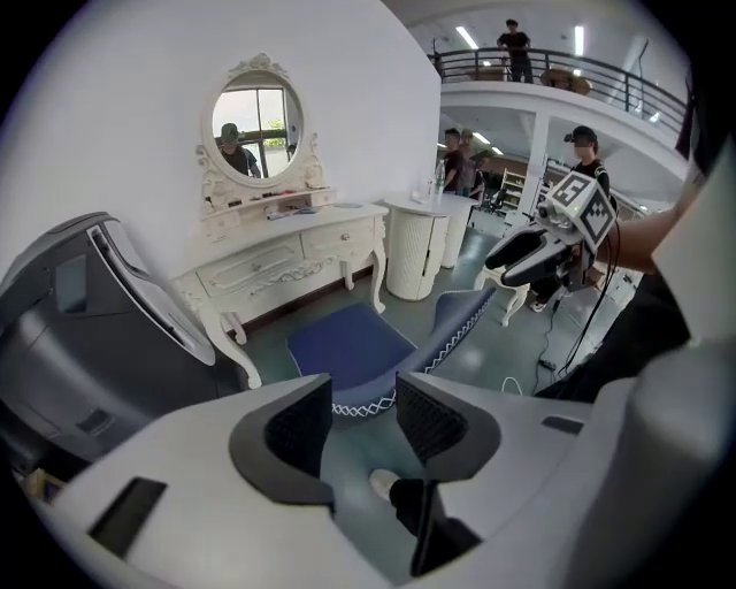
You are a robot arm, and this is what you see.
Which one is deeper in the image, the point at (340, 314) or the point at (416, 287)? The point at (416, 287)
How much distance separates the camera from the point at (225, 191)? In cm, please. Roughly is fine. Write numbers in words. Sixty-two centimetres
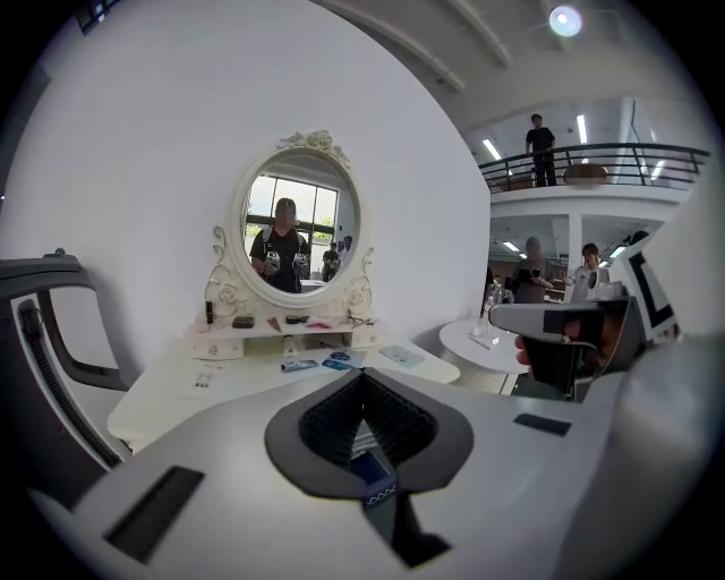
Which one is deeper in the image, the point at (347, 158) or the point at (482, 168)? The point at (482, 168)
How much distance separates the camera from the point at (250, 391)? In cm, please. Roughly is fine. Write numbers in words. Thirty-three centimetres
